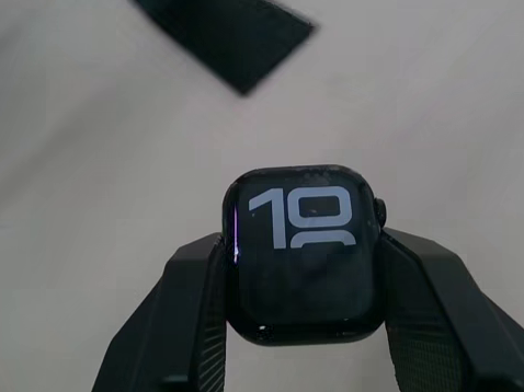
The watch is roughly 0.031 meters across.
Looking through the camera, the watch is about 0.091 meters away.
